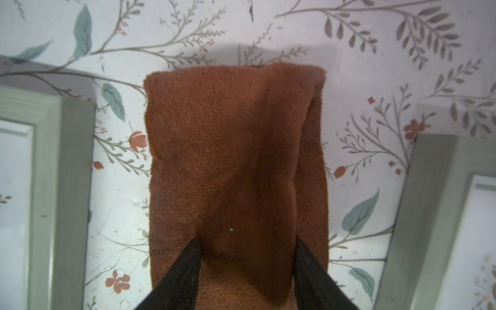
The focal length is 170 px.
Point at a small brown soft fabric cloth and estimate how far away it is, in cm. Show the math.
Position in the image: (238, 188)
Opposite edges: (150, 188), (326, 185)
Apparent size = sqrt((326 - 150)^2 + (188 - 185)^2) = 176 px
True size ≈ 10.1 cm
Depth = focal length * true size / apparent size = 170 * 10.1 / 176 = 9.8 cm
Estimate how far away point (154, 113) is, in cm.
9.1
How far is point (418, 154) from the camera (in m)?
0.106
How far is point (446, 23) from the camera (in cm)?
10.2
